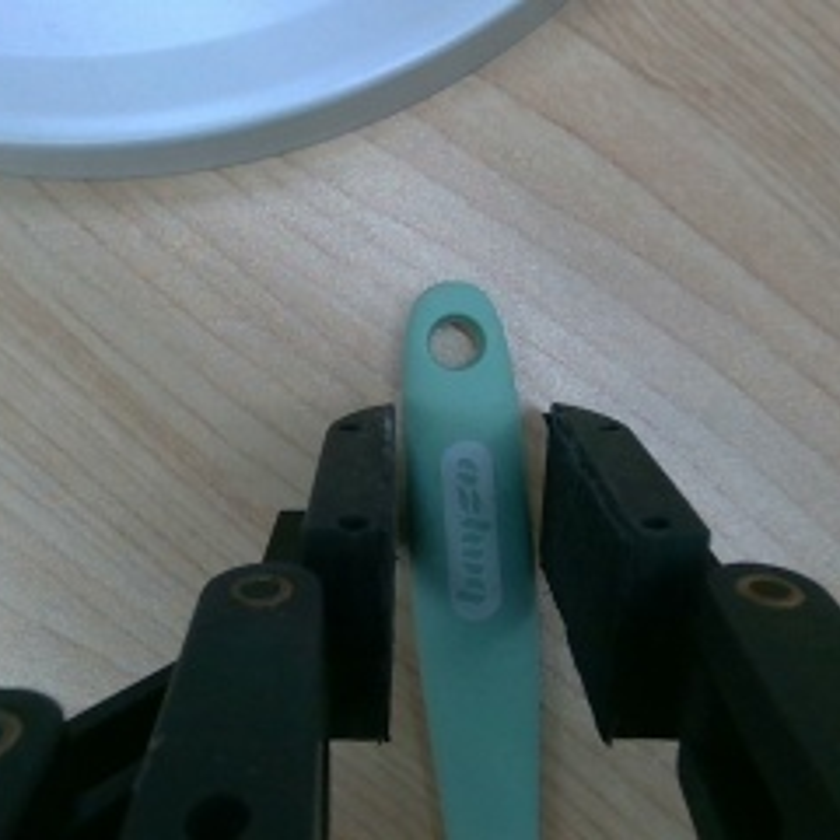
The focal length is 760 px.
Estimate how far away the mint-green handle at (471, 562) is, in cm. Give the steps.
Actual span ≈ 1.4 cm
Edges: (415, 566), (530, 558)
Span in pixels = √((530 − 415)² + (566 − 558)²) = 115 px
Depth = focal length × actual span / span in pixels = 760 × 1.4 / 115 = 9.3 cm
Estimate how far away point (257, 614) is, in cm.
6.4
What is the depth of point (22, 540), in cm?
11.2
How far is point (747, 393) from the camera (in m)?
0.12
